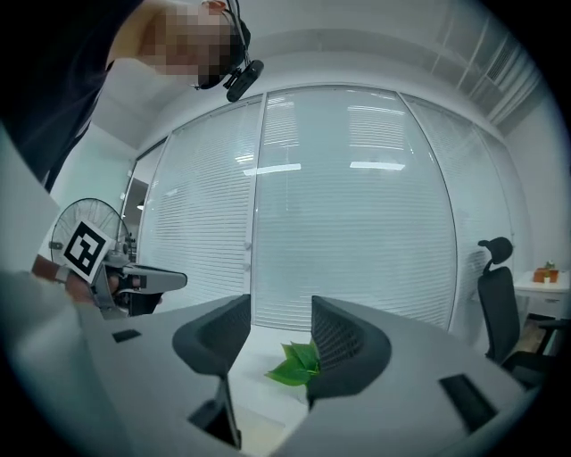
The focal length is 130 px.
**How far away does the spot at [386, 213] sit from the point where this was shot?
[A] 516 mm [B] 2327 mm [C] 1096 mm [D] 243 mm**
[A]

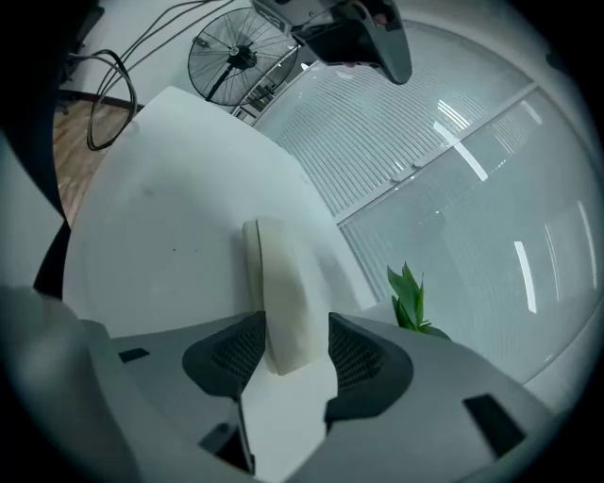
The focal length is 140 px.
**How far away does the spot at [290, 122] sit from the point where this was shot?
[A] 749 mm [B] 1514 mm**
[A]

